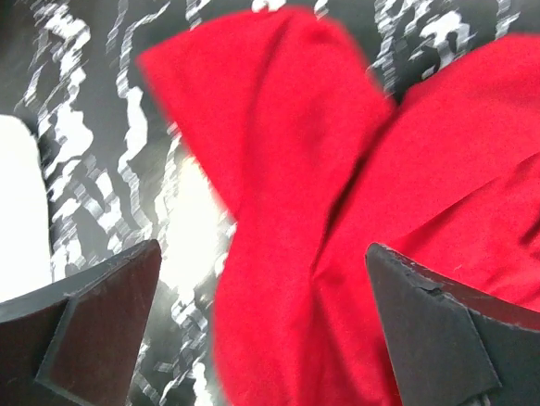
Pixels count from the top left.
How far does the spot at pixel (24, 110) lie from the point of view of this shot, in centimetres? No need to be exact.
roughly 29 centimetres
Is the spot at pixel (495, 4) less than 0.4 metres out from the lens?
yes
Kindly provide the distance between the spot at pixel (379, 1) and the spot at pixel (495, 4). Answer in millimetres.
roughly 85 millimetres
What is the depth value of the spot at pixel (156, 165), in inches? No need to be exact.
roughly 12 inches
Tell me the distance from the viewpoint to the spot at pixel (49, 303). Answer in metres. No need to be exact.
roughly 0.08 metres
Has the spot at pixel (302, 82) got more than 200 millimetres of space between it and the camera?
yes
